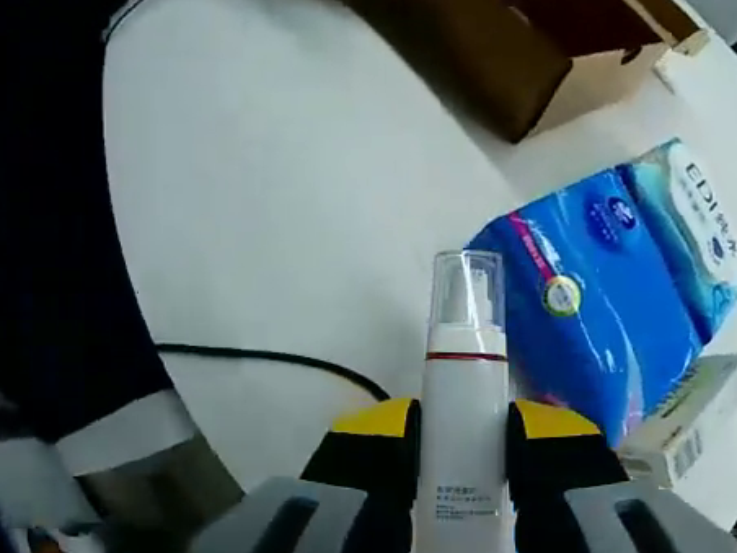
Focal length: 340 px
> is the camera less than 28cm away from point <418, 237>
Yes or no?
Yes
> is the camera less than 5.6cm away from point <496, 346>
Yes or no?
No
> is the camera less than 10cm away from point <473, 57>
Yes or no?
No
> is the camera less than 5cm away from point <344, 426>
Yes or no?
No
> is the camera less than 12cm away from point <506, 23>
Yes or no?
No
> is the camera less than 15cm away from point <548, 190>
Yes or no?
No
